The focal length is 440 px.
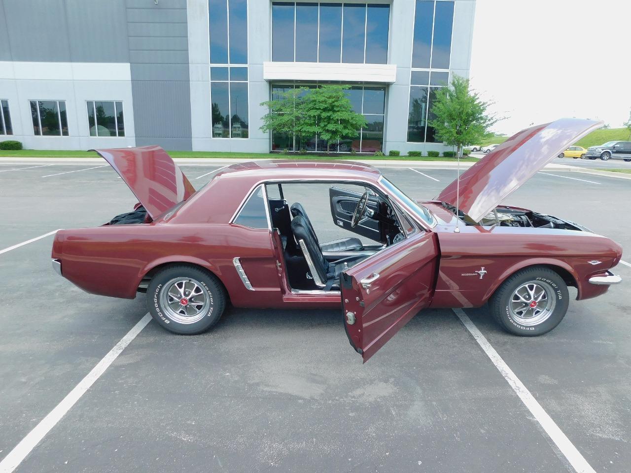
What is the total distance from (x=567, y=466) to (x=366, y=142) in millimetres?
29017

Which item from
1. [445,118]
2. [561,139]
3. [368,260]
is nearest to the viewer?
[368,260]

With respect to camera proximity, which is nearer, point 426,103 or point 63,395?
point 63,395

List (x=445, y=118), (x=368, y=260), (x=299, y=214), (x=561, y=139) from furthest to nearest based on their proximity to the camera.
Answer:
(x=445, y=118) > (x=299, y=214) > (x=561, y=139) > (x=368, y=260)

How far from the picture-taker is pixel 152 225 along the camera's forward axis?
4047 mm

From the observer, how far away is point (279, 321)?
4512 mm

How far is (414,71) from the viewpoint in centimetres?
2853

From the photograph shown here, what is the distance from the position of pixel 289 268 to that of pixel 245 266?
637 millimetres

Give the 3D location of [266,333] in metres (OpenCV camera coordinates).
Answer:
(-0.47, 0.94, 4.27)

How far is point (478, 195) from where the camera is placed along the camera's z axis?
4.05 meters

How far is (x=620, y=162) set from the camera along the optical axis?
35469mm

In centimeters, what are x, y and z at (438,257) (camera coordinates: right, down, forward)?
(105, 18, 375)

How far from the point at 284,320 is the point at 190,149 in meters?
27.4

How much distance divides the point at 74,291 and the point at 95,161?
836 inches

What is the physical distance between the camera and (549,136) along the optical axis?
410 cm

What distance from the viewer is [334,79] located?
27.9 meters

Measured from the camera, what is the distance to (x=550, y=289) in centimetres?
407

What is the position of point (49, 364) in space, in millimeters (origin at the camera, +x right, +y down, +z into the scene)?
(-2221, 1072, 3678)

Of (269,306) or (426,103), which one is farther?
(426,103)

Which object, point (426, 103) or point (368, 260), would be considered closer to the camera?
point (368, 260)

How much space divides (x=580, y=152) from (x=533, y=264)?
43.2m

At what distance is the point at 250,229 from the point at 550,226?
319 cm

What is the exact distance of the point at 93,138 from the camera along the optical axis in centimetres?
2981
